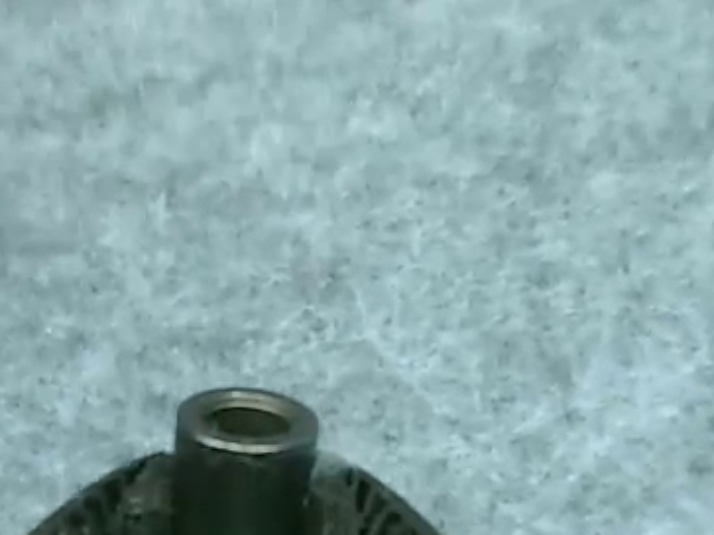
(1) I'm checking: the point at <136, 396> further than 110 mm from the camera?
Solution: yes
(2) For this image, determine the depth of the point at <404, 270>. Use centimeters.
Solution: 14.8
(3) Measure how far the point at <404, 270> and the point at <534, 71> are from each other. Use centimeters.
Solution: 3.9
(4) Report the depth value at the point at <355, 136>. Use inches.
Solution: 5.8
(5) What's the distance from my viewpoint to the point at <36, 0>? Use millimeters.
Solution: 148
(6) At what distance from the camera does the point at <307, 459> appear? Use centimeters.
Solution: 11.2
